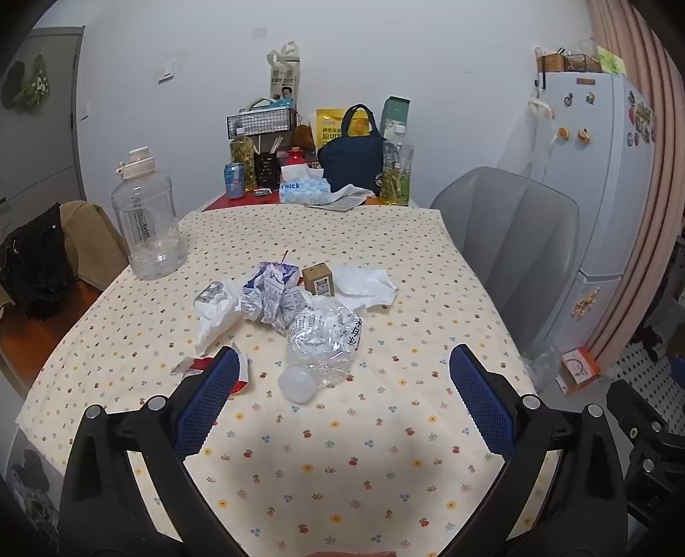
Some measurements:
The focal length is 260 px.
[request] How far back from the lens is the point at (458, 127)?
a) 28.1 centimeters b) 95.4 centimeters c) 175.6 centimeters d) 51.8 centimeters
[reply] b) 95.4 centimeters
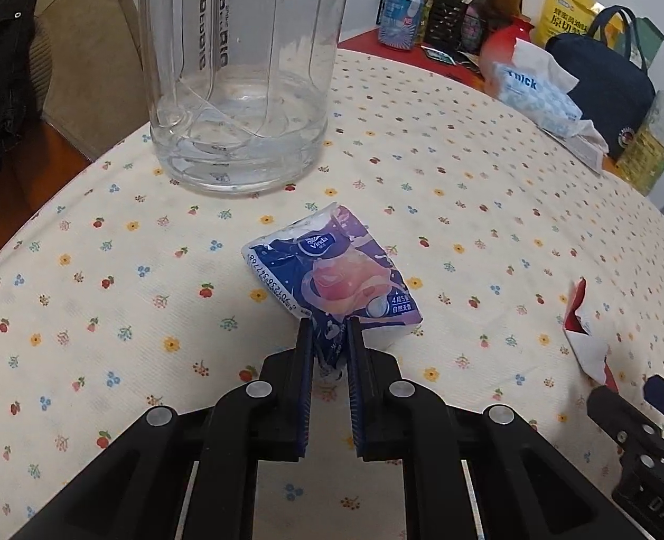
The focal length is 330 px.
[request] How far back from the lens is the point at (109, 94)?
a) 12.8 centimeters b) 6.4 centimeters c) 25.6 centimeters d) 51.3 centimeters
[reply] c) 25.6 centimeters
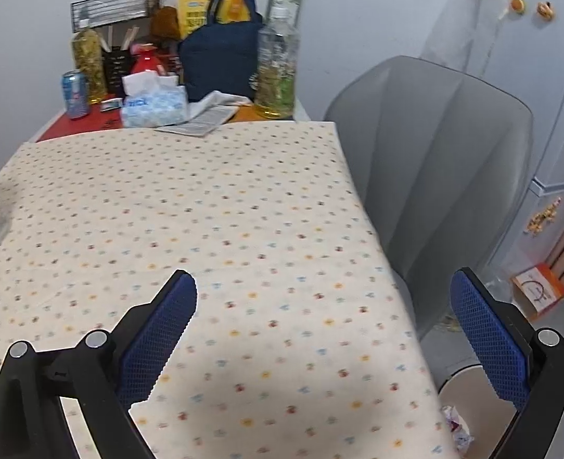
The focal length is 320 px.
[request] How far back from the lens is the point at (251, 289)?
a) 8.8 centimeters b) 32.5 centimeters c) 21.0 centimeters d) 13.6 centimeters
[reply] b) 32.5 centimeters
